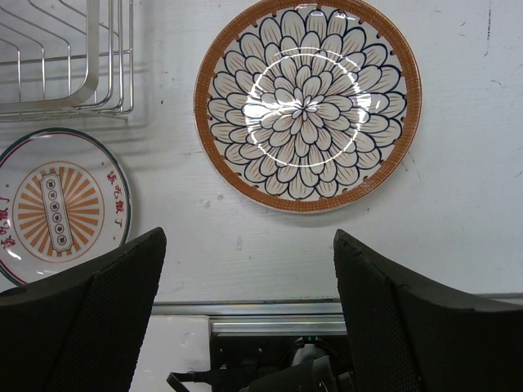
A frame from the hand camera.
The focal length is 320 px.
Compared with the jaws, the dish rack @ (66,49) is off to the left.
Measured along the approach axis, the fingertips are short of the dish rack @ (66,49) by 11.0 inches.
